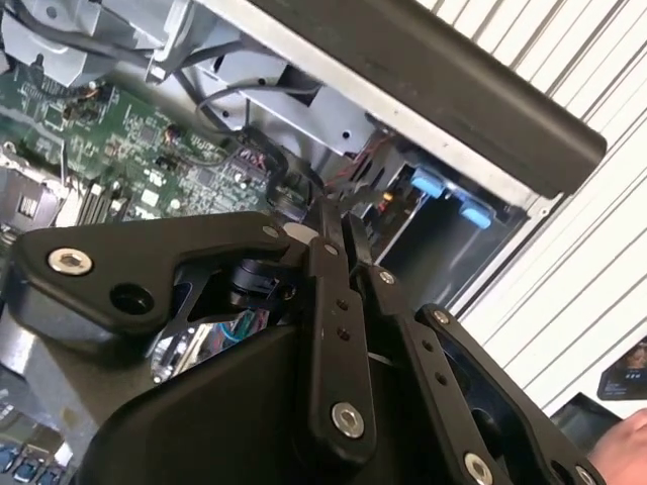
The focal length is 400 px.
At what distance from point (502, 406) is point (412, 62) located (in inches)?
5.49

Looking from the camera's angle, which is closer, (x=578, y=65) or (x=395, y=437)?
(x=395, y=437)

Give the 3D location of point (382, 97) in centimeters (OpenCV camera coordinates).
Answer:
(2.7, -6.4, 17.8)

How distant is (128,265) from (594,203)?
40.3 cm

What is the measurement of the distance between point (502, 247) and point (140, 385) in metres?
0.190

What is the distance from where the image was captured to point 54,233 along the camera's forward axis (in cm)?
7.4

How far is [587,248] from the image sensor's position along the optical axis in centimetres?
37.8

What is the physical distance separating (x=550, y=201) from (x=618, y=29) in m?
0.215

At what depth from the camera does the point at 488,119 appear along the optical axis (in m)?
0.179

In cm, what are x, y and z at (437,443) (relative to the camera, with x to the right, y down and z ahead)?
(2.1, 3.7, 7.2)

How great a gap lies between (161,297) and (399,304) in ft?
0.229

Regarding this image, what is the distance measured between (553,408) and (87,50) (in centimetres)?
56.0

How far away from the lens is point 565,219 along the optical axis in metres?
0.368

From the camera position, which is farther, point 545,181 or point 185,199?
point 185,199

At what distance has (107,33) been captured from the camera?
244 mm

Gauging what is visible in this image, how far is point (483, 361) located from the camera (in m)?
0.109

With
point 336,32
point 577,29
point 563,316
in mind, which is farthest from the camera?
point 563,316

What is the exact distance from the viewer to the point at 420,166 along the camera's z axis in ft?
0.672

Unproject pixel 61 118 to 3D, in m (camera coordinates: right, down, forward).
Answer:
(-0.223, -0.104, 0.338)

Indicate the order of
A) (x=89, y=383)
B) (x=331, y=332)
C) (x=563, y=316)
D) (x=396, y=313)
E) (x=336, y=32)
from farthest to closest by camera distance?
(x=563, y=316) > (x=336, y=32) > (x=396, y=313) > (x=331, y=332) > (x=89, y=383)

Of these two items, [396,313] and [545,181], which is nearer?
[396,313]

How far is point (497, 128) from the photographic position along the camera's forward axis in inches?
7.10

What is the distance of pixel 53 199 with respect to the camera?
0.364 meters
